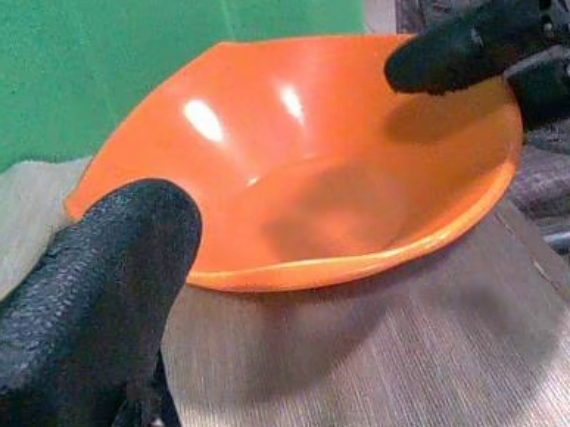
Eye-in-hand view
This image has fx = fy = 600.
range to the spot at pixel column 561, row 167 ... 67.4 cm
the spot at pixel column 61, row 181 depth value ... 36.5 cm
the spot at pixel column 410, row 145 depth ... 28.9 cm
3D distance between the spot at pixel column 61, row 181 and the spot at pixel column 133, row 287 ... 31.1 cm
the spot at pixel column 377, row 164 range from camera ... 30.3 cm
